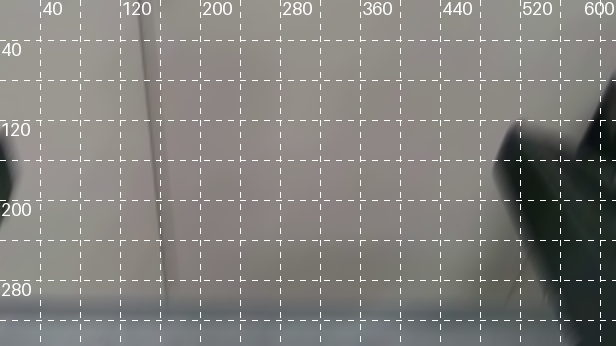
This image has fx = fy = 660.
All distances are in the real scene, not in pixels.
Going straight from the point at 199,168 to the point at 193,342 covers 313 millimeters.
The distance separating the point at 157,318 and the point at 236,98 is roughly 409 millimeters.
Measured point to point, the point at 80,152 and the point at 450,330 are 555 millimeters apart.
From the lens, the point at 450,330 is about 917 millimeters away.
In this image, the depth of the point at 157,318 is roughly 874 millimeters.
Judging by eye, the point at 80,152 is 619 millimeters from the camera.
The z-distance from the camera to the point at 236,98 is 596 millimeters.
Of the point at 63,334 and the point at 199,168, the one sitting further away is the point at 63,334.
